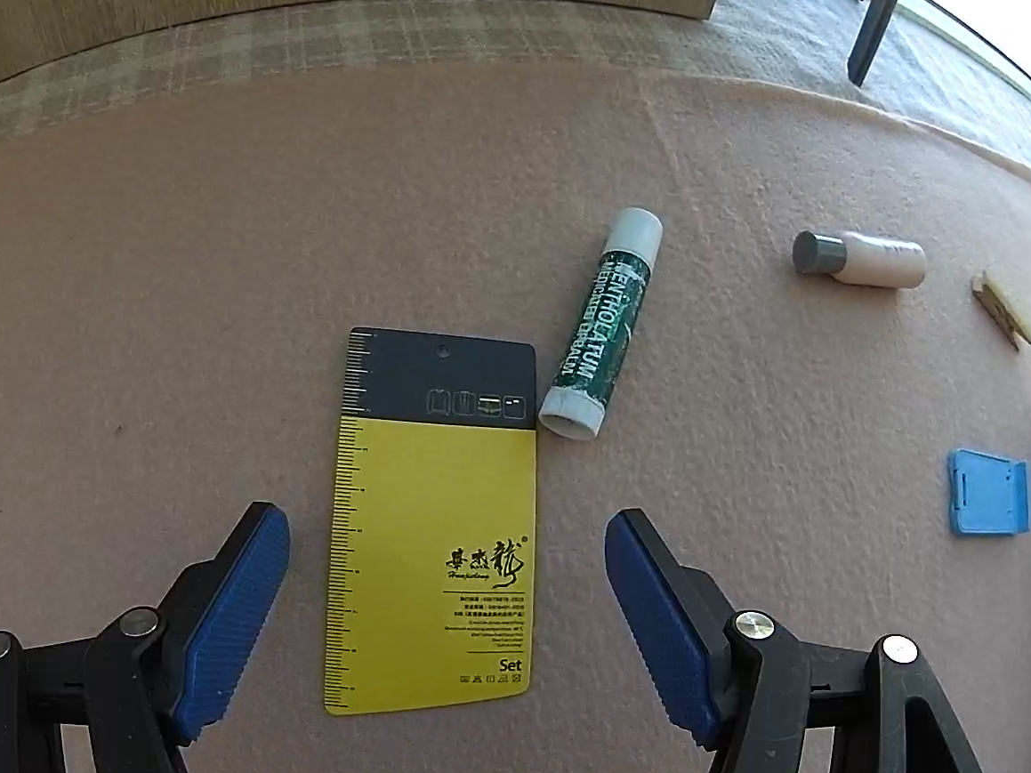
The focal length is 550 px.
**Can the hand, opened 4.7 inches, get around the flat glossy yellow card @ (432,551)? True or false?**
true

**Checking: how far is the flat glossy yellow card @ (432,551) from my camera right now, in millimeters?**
roughly 128 millimeters

